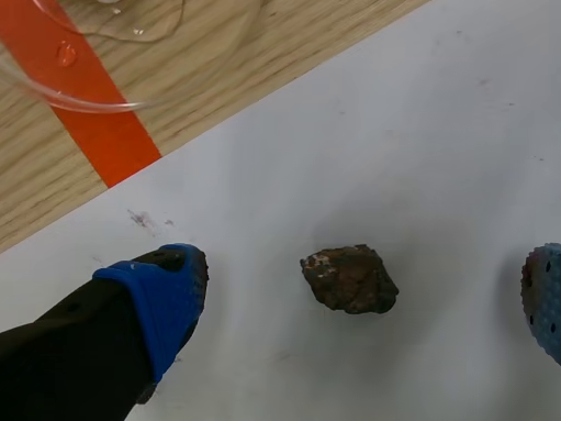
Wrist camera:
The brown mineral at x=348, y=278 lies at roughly 12 centimeters from the camera.
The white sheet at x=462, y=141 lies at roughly 12 centimeters from the camera.
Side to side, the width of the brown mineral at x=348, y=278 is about 2 centimeters.
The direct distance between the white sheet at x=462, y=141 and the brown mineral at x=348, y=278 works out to 5 centimeters.
